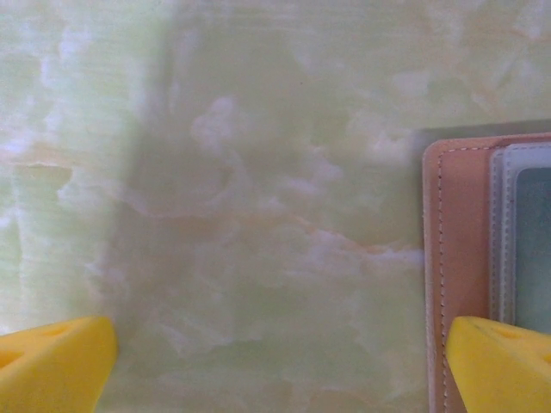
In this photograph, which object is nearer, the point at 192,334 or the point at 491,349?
the point at 491,349

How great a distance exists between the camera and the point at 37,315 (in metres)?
0.094

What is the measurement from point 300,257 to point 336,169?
0.027 meters

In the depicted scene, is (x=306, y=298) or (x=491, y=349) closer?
(x=491, y=349)

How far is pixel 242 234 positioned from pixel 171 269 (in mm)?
22

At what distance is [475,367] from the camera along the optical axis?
0.263 feet

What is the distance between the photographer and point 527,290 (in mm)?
89

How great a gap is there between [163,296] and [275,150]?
5.1cm

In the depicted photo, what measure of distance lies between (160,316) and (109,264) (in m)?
0.020

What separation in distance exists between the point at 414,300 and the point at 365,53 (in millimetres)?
71

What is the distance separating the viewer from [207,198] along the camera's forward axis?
93 mm

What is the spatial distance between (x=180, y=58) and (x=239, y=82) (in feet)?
0.057

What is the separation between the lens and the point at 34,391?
0.066m

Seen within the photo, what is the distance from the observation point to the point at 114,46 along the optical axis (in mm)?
91

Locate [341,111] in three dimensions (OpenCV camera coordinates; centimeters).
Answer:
(1.8, -2.6, 9.3)

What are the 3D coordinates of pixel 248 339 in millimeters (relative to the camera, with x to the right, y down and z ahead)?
(-8, 38, 95)

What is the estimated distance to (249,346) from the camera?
3.76 inches

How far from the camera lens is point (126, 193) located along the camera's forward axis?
0.093 m

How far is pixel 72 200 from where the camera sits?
0.092 metres

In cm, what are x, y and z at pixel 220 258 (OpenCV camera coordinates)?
(-1.5, 1.5, 9.4)
